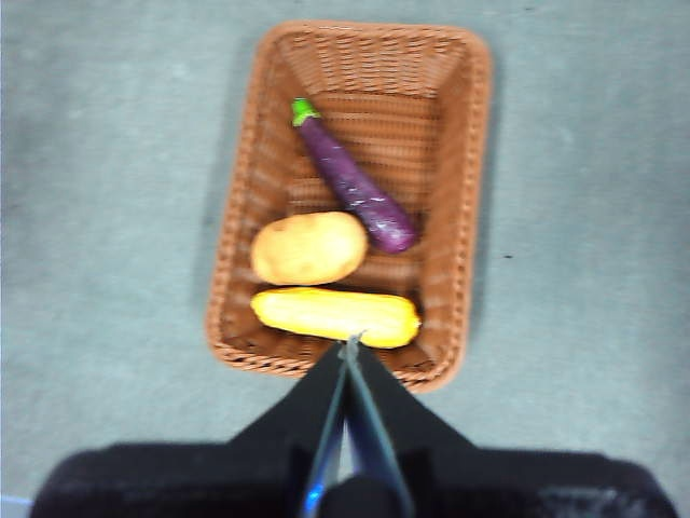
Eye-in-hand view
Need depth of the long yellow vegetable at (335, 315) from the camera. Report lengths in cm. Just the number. 37.5
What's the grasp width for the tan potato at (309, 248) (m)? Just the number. 0.056
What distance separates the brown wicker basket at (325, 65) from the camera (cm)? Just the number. 43.6
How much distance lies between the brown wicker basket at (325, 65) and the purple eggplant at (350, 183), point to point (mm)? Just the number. 122
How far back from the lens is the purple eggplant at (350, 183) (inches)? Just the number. 15.5
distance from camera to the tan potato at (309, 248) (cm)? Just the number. 36.7
